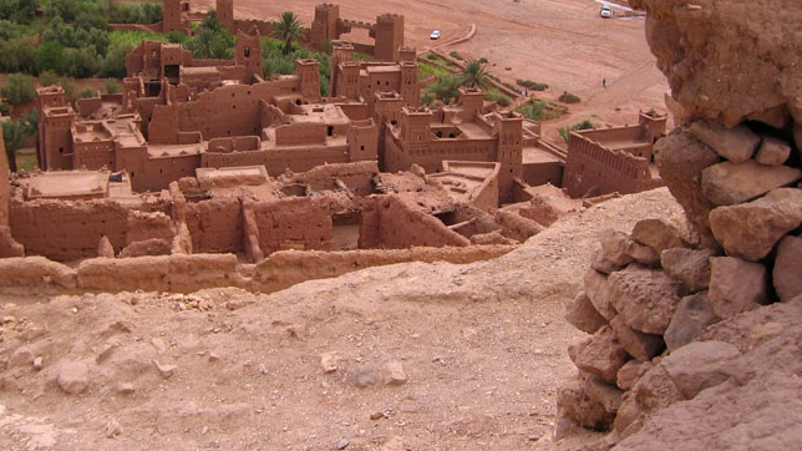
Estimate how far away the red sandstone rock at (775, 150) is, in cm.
569.9
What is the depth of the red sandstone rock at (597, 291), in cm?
631.2
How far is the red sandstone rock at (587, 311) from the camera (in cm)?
659.4
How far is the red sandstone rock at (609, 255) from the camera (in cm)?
644.5
